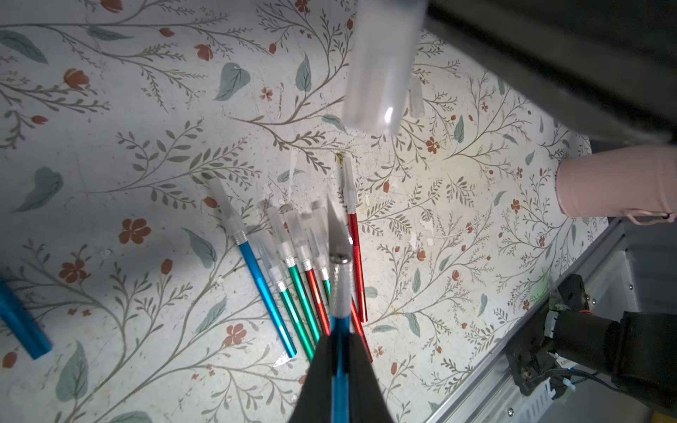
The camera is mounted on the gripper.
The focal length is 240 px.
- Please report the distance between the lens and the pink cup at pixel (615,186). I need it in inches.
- 12.7 in
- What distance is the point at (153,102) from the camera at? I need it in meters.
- 0.161 m
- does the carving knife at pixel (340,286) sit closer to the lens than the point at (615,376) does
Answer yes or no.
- Yes
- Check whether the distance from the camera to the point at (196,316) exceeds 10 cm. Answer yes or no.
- Yes
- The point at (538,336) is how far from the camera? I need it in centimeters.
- 32.1 cm
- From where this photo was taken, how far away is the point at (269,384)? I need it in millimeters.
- 185 mm
